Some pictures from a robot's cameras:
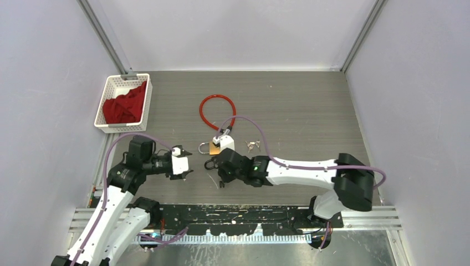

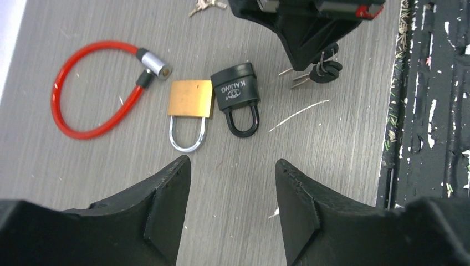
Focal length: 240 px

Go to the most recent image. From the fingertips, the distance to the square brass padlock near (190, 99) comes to 195 mm.
